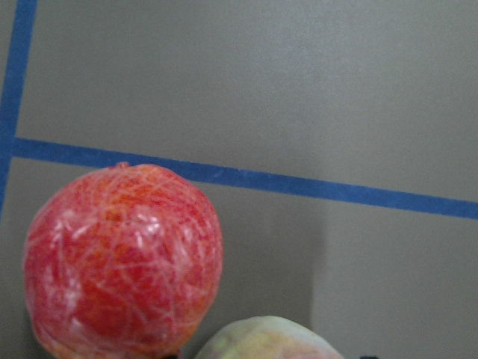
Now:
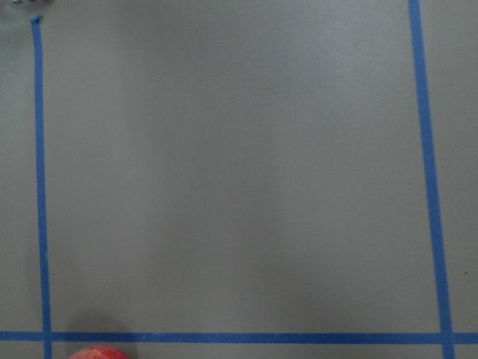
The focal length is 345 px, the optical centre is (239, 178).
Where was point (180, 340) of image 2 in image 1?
[285, 189]
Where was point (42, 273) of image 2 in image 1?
[16, 17]
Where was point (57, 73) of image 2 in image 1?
out of view
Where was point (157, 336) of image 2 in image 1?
[244, 177]
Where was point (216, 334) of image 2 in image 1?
[352, 188]
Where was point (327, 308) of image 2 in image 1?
out of view
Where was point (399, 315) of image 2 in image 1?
out of view
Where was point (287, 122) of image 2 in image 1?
out of view
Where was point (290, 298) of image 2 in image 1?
[476, 147]
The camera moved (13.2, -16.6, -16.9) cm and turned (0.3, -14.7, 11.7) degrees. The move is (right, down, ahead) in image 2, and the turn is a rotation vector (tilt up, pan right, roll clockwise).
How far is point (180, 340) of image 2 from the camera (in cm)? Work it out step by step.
Same point in image 1: (285, 189)
Lens distortion: small
Corrected for the turn = (285, 189) rotated by (-0.3, 14.7, -11.7) degrees = (381, 172)
Parallax in x = 381 − 180 = 201 px
Pixels from centre = 381 − 239 = 142 px
Depth = (focal length × move right − pixels from centre × move ahead) / parallax = (345 × 13.2 − 142 × (-16.9)) / 201 = (4554 − (-2399.8)) / 201 = 6953.8 / 201 = 34.6 cm
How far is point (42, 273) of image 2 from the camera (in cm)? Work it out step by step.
Same point in image 1: (16, 17)
Lens distortion: small
Corrected for the turn = (16, 17) rotated by (-0.3, 14.7, -11.7) degrees = (103, 73)
Parallax in y = 73 − 273 = -200 px
Pixels from centre = 73 − 178 = -105 px
Depth = (focal length × move down − pixels from centre × move ahead) / parallax = (345 × (-16.6) − (-105) × (-16.9)) / (-200) = (-5727 − 1774.5) / (-200) = -7501.5 / (-200) = 37.5 cm
